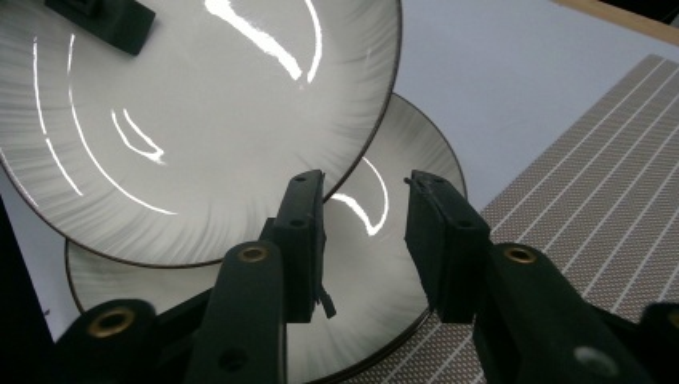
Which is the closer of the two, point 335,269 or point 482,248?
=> It looks like point 482,248 is nearer.
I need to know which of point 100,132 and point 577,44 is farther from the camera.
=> Point 577,44 is more distant.
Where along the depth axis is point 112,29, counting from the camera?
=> Somewhere near 15.2 cm.
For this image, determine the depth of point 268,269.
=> Roughly 6.7 cm.
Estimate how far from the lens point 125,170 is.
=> Close to 16.2 cm.
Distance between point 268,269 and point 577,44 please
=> roughly 36.6 cm
